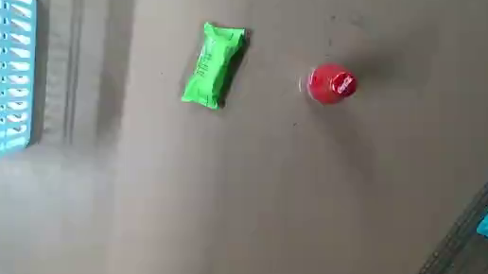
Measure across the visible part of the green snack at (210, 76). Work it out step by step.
Physical size ≈ 11.7 cm
Edges: (202, 104), (225, 28)
Size in the image = √((225 - 202)² + (104 - 28)²) = 79 px
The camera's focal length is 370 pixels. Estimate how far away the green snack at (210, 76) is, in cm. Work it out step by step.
Distance from the camera = focal length · physical size / size in the image = 370 · 11.7 / 79 = 54.8 cm
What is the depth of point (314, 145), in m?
0.591
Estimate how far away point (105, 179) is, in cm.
61.4
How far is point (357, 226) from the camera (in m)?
0.619
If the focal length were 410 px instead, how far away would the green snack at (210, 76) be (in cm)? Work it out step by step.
Distance from the camera = focal length · physical size / size in the image = 410 · 11.7 / 79 = 60.7 cm
